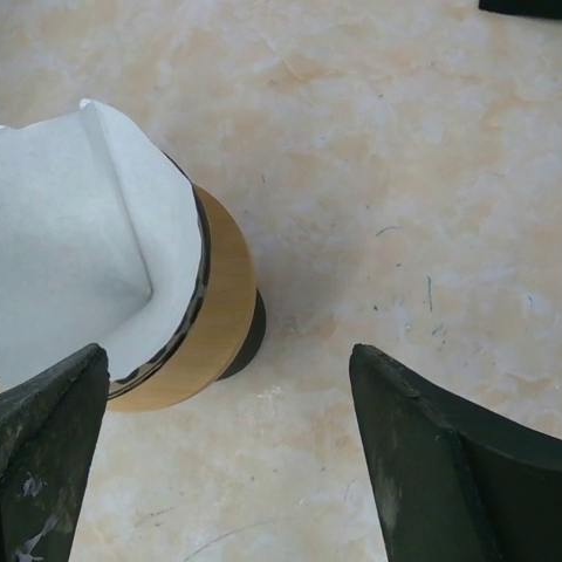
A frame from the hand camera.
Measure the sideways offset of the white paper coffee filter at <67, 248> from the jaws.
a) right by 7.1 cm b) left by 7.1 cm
b)
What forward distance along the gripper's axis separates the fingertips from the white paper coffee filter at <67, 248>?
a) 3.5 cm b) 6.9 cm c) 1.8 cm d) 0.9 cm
b)
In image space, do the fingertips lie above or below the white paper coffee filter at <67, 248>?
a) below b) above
a)
